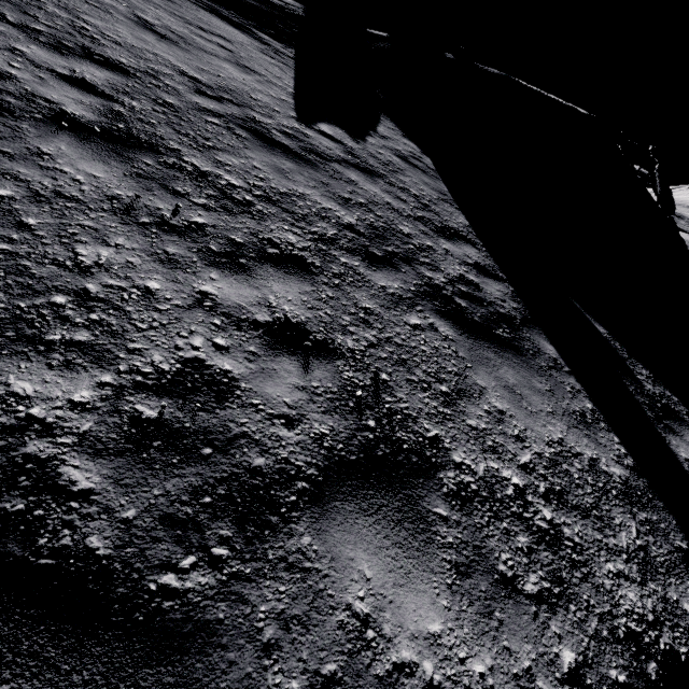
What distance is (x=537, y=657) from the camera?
1.89 meters

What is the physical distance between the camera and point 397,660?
161cm

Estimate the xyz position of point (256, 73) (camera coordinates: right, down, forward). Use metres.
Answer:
(-2.00, -6.17, 7.85)

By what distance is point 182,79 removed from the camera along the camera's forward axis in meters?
5.54

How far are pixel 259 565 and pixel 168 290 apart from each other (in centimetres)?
190

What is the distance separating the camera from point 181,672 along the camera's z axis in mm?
1291

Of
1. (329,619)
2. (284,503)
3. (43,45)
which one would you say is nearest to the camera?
(329,619)

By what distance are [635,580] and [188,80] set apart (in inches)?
327

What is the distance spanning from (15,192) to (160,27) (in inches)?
286

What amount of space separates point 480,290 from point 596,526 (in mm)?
3187

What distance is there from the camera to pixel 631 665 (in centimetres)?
210

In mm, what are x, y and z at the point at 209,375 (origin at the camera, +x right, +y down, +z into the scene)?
(-856, 194, 2182)

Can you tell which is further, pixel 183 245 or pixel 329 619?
pixel 183 245

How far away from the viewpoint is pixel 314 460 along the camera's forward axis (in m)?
2.10

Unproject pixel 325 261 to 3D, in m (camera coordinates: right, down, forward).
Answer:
(-0.20, -0.90, 3.71)

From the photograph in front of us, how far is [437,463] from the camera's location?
250 centimetres

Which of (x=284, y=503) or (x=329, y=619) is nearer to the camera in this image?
(x=329, y=619)

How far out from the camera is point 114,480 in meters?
1.60

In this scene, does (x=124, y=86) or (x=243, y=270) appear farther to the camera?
(x=124, y=86)

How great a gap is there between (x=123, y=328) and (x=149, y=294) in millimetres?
365

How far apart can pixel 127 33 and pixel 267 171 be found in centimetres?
427

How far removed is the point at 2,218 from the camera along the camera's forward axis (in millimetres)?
2307

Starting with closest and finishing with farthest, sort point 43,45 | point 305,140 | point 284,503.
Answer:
point 284,503
point 43,45
point 305,140
